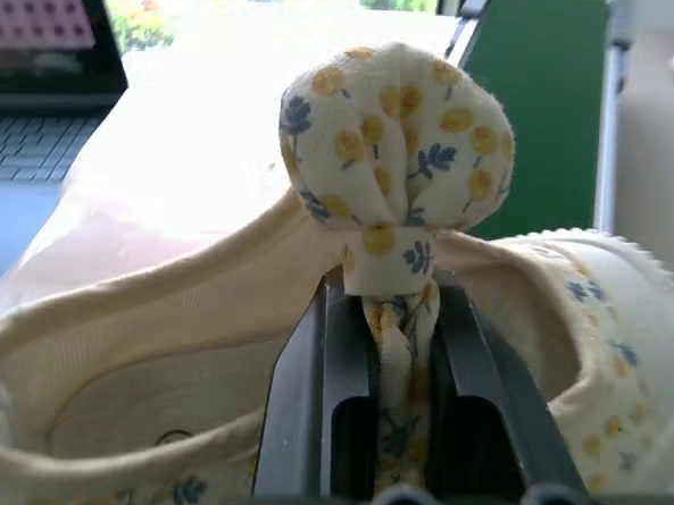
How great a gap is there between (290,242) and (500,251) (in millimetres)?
53

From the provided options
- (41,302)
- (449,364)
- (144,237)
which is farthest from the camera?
(144,237)

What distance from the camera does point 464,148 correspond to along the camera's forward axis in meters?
0.07

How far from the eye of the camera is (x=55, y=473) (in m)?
0.08

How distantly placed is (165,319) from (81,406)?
31 millimetres

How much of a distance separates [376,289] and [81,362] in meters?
0.09

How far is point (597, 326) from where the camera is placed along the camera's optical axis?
0.11 meters

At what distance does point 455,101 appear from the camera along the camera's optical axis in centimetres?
6.9

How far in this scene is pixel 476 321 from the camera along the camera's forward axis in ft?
0.24

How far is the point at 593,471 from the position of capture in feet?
0.30

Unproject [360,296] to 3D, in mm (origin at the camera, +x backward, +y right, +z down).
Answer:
(-73, 4, 7)

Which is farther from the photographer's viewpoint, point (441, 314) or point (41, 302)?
point (41, 302)

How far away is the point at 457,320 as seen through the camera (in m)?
0.07

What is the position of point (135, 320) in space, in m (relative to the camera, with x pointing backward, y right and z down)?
(-0.116, -0.052, 0.018)

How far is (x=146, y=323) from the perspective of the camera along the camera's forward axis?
0.12 meters

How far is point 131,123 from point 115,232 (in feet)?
0.40

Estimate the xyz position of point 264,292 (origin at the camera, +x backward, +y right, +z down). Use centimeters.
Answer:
(-11.6, -1.9, 1.0)

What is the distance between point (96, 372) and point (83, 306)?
0.062 ft

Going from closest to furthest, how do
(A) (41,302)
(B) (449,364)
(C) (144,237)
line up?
(B) (449,364) → (A) (41,302) → (C) (144,237)

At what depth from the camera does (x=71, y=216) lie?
9.62 inches

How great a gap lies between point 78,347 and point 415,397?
89mm

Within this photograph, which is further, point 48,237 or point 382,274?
point 48,237
